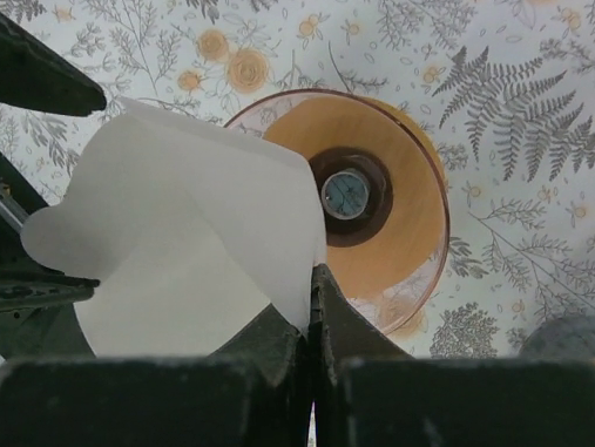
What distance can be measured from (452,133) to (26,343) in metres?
0.460

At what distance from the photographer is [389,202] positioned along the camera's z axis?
0.268 meters

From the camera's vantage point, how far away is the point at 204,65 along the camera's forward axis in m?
0.427

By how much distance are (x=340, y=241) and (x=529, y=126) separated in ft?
0.726

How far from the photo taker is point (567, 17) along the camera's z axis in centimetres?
36.9

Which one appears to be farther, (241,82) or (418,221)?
(241,82)

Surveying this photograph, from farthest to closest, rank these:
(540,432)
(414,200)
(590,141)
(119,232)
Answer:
(590,141) → (414,200) → (119,232) → (540,432)

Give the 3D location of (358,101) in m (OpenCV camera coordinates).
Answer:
(0.035, -0.070, 0.262)

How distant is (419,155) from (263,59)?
217 millimetres

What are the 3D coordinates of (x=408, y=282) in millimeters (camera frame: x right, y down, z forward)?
(66, 34, 268)

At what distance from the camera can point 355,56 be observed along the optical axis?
40.2 centimetres

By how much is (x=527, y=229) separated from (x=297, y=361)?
0.368 metres

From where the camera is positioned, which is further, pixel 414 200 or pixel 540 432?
pixel 414 200

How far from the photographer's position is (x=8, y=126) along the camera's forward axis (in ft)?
1.531

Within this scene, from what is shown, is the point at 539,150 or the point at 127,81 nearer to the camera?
the point at 539,150

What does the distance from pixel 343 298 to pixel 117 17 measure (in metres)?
0.431

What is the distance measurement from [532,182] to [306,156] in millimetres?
223

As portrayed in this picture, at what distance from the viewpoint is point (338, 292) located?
116 millimetres

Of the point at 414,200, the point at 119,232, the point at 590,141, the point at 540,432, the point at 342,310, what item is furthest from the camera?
the point at 590,141

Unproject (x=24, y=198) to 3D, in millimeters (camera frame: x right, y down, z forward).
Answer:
(-276, -25, 472)

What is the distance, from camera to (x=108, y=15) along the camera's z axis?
0.440m

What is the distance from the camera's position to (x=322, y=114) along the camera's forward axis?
26.7cm

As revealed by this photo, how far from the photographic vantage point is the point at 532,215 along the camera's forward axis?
385 mm
